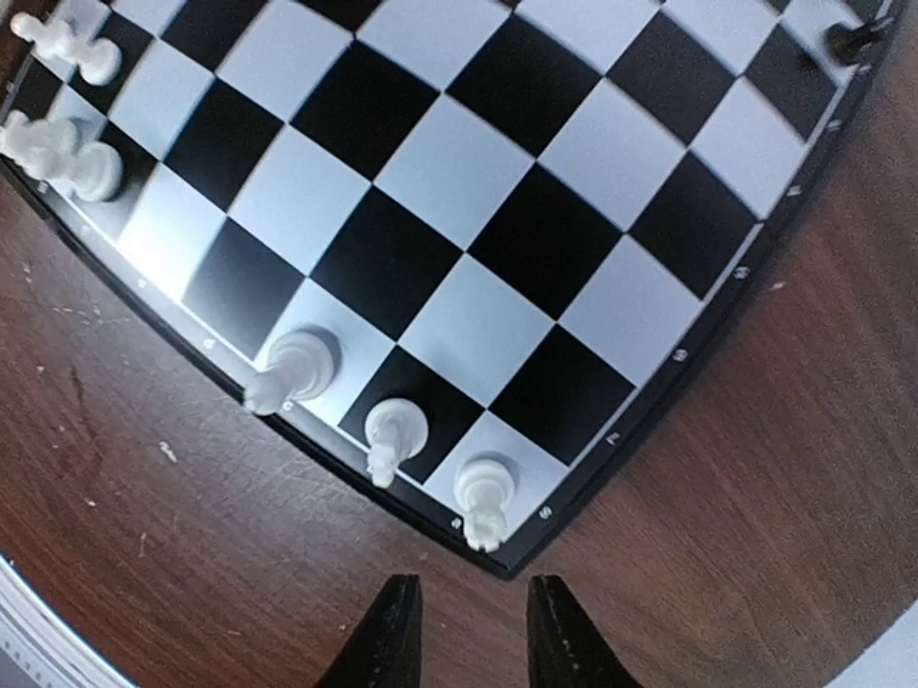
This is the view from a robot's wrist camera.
Distance from the claw tips to the board seen at column 524, row 201 is estimated at 99mm.
